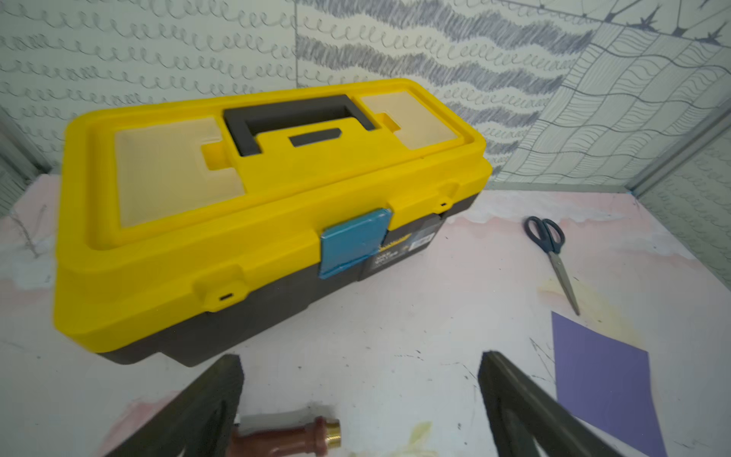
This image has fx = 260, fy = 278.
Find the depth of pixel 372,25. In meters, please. about 0.323 meters
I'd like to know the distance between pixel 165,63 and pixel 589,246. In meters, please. about 0.719 meters
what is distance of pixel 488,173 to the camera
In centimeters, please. about 27.8 centimeters
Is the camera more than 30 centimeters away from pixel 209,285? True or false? false
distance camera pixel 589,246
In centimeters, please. about 46.6 centimeters
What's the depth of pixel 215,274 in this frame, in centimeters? about 16.2 centimeters
